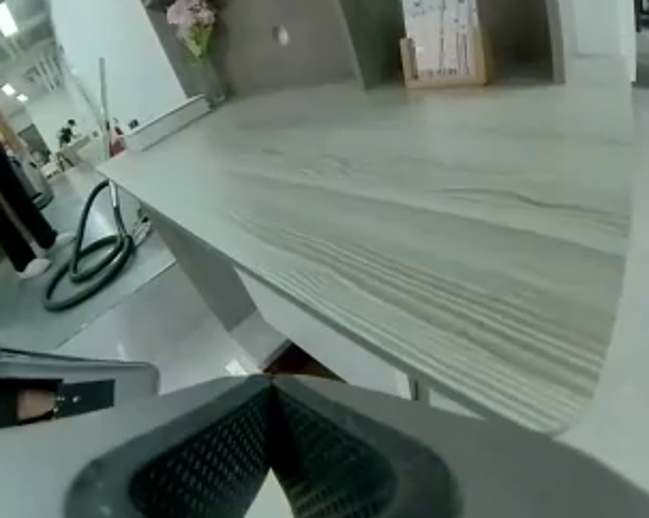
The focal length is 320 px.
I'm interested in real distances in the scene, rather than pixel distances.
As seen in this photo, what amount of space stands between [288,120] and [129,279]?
98.1cm

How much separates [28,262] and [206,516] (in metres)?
2.262

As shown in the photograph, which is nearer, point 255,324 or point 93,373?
point 93,373

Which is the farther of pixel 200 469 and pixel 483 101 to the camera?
pixel 483 101

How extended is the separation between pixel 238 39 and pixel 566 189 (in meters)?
0.810

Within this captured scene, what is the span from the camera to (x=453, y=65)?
324 millimetres

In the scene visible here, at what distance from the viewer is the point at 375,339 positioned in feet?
0.437

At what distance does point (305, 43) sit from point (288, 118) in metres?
0.293

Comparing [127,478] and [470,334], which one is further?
[470,334]

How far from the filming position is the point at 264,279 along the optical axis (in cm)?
18.2

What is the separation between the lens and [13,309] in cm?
117.3

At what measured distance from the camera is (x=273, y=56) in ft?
2.174

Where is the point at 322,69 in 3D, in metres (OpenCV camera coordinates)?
(0.005, -0.390, 0.602)

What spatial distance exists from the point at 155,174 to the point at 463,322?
1.515 ft

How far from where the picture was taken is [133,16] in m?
1.045

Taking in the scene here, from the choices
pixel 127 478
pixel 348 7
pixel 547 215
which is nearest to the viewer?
pixel 127 478

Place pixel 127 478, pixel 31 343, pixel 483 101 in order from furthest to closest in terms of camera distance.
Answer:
1. pixel 31 343
2. pixel 483 101
3. pixel 127 478

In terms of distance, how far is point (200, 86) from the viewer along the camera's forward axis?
751 millimetres

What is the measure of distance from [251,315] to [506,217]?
110.9 centimetres

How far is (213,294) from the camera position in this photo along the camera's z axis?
1037 mm

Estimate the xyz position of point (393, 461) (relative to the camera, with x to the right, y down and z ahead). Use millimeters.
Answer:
(15, 41, 62)

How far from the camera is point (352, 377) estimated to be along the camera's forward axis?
11.19 inches

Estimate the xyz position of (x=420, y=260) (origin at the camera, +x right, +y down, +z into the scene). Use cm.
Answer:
(4.7, 0.1, 15.8)
